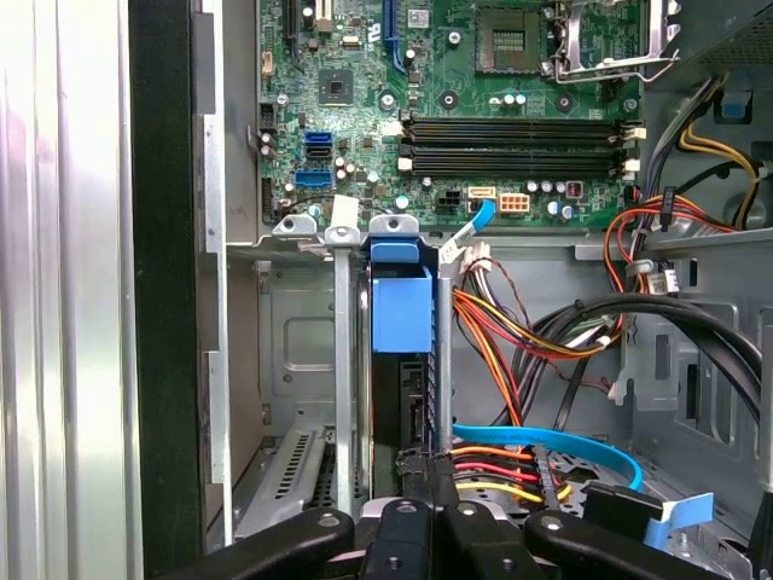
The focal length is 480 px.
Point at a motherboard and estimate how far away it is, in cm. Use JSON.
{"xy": [425, 109], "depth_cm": 30.8}
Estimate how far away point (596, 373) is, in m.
0.34
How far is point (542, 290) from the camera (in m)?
0.33
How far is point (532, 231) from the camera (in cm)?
32.2
